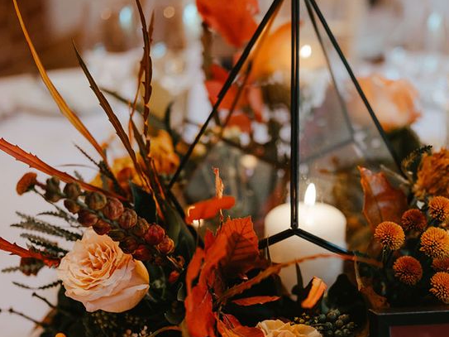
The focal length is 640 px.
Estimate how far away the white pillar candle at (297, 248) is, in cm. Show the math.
Edges: (308, 185), (307, 284)
Real size ≈ 10.1 cm
Size in pixels = √((308 − 307)² + (284 − 185)²) = 99 px
Distance = focal length × real size / size in pixels = 640 × 10.1 / 99 = 65.3 cm
